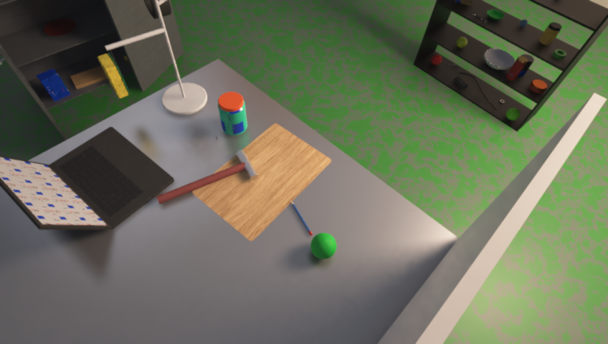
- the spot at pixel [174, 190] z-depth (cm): 105.6
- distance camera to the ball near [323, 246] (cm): 93.6
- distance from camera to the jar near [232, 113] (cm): 113.5
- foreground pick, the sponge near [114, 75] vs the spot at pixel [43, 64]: sponge near [114, 75]
